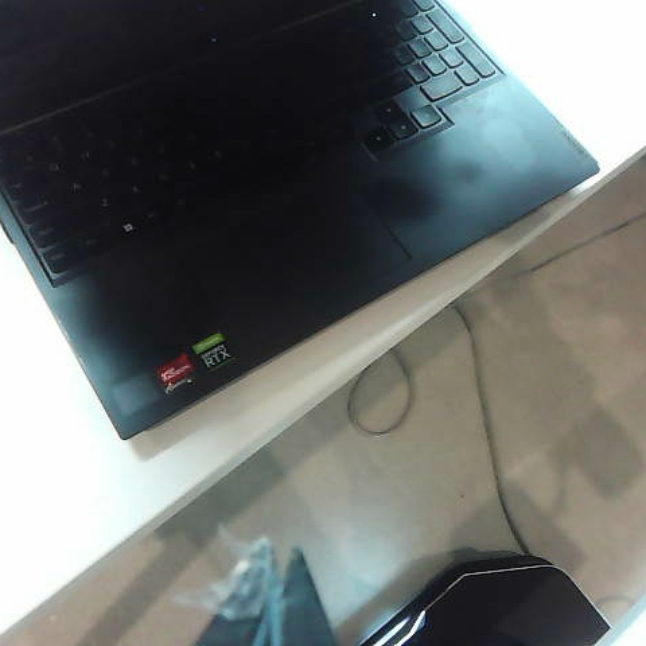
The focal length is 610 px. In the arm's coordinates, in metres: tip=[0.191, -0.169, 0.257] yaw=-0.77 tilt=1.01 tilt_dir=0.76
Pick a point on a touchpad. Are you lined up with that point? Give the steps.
Touchpad: at (285, 241)
Going straight down, the gripper lands at: (285, 630)
Error right in the picture ≈ -0.012 m
Error up in the picture ≈ 0.211 m
Picture right, in the arm's axes = (cos(yaw), sin(yaw)) = (cos(-0.77), sin(-0.77)) = (0.718, -0.696)
Picture up, in the arm's axes = (-sin(yaw), cos(yaw)) = (0.696, 0.718)
Move = error right × picture right + error up × picture up = -0.012 × (0.718, -0.696) + 0.211 × (0.696, 0.718) = (0.138, 0.160) m
New position = tip + move = (0.191, -0.169) + (0.138, 0.160) = (0.329, -0.009) m
Length of the move = √(0.138² + 0.160²) = 0.211 m
Lined up (within 0.02 m)? 0.211 ≥ 0.02, so no
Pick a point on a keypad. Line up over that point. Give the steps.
Keypad: at (440, 54)
Going straight down, the gripper lands at: (285, 630)
Error right in the picture ≈ 0.093 m
Error up in the picture ≈ 0.381 m
Picture right, in the arm's axes = (cos(yaw), sin(yaw)) = (cos(-0.77), sin(-0.77)) = (0.718, -0.696)
Picture up, in the arm's axes = (-sin(yaw), cos(yaw)) = (0.696, 0.718)
Move = error right × picture right + error up × picture up = 0.093 × (0.718, -0.696) + 0.381 × (0.696, 0.718) = (0.332, 0.209) m
New position = tip + move = (0.191, -0.169) + (0.332, 0.209) = (0.523, 0.040) m
Length of the move = √(0.332² + 0.209²) = 0.392 m
Lined up to begin with (within 0.02 m)? 0.392 ≥ 0.02, so no
